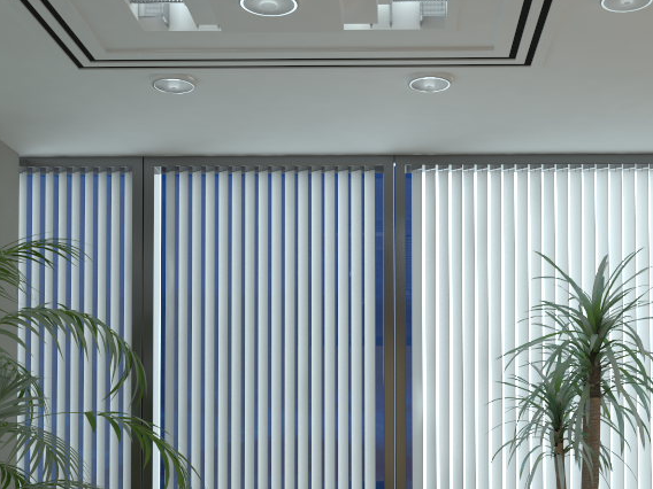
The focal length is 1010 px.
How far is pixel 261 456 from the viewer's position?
240 inches

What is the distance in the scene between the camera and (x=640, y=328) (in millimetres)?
6073

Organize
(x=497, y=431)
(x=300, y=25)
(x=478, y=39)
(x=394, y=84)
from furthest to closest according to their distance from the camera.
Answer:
(x=497, y=431) → (x=394, y=84) → (x=478, y=39) → (x=300, y=25)

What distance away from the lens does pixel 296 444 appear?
6127 millimetres

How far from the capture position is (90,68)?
16.3 feet

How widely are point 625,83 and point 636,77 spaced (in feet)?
0.27

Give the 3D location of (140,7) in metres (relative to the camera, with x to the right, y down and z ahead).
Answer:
(-0.75, -0.95, 4.44)

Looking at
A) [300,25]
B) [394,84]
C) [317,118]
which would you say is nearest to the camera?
[300,25]

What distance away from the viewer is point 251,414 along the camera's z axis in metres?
6.13

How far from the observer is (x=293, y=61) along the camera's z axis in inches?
189

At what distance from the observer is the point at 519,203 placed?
628 centimetres

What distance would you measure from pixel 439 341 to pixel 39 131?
8.47 ft

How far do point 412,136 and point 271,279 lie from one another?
48.6 inches

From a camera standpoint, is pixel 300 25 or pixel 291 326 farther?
pixel 291 326

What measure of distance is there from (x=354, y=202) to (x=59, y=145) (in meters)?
1.76

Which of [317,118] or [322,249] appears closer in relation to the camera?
[317,118]

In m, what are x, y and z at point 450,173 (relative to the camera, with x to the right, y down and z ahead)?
(0.77, -0.43, 6.38)

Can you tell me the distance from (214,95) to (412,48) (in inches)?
45.3

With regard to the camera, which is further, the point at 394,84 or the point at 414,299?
the point at 414,299

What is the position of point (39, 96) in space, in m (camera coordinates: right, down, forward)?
(-1.43, -0.72, 5.38)

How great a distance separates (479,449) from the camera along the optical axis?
6004mm

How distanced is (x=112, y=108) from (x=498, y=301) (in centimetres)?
246

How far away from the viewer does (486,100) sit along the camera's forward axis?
5.30m
